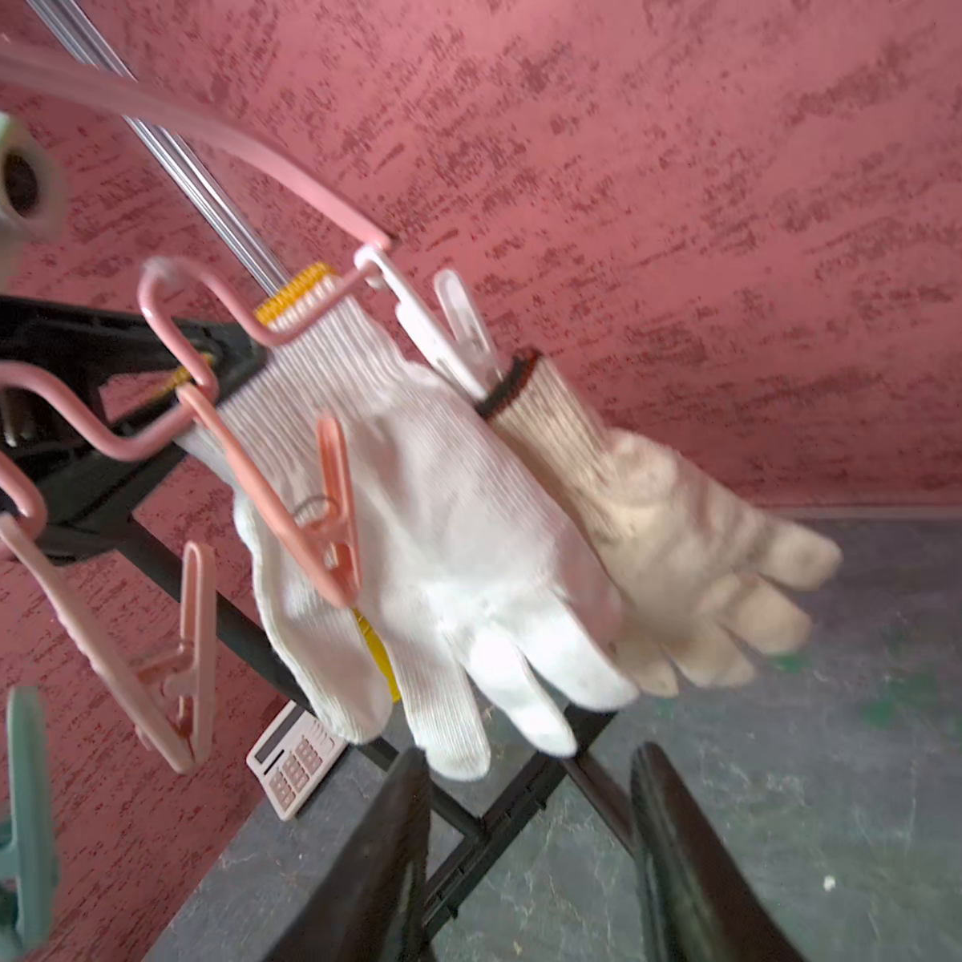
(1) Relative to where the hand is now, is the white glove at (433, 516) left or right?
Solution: left
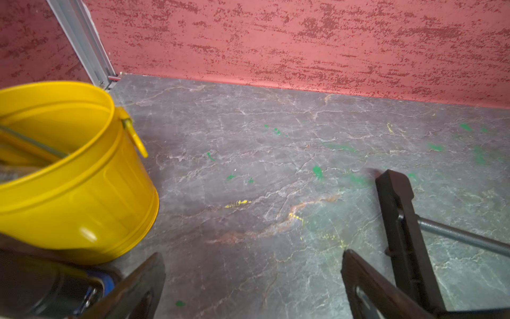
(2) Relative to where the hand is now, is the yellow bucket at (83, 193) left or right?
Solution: left
